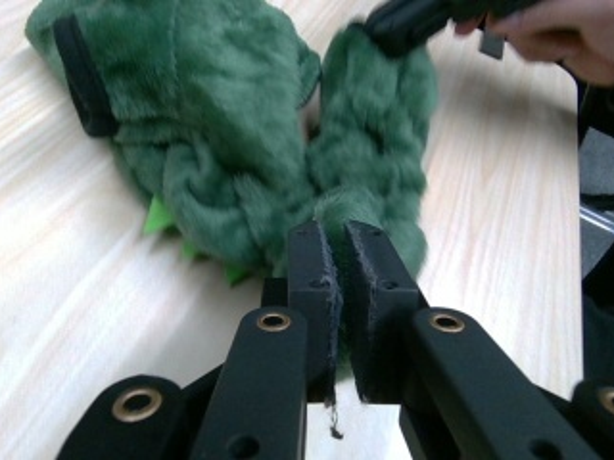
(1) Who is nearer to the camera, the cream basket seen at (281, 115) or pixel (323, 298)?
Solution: Can't see any cream basket.
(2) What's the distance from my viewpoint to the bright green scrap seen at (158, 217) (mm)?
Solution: About 191 millimeters.
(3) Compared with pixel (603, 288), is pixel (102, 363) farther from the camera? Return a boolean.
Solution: False
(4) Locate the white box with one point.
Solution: Not visible.
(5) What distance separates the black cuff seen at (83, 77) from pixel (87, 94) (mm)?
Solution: About 7 millimeters.
